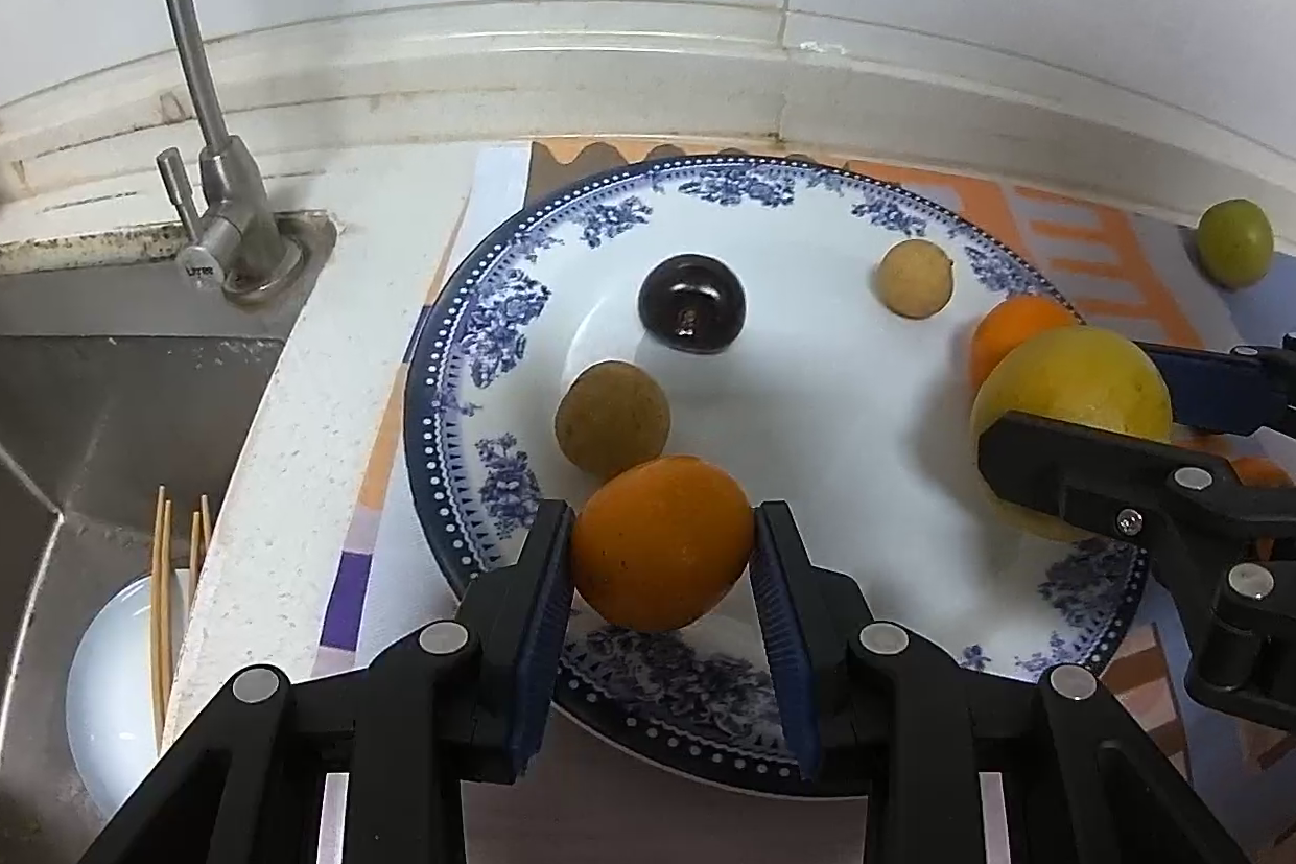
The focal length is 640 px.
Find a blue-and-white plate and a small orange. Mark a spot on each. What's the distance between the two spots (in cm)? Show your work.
Blue-and-white plate: pixel (834, 406), depth ≈ 17.7 cm
Small orange: pixel (660, 539), depth ≈ 10.4 cm
Offset across the image ≈ 5.2 cm
Depth offset = 17.7 − 10.4 = 7.3 cm
Straight-line distance = √(offset across the image² + depth offset²) = √(5.2² + 7.3²) = 9.0 cm
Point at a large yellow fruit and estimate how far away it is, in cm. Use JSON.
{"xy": [1078, 374], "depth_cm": 11.5}
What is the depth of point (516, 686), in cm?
7.3
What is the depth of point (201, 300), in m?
0.215
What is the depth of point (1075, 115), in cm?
26.8
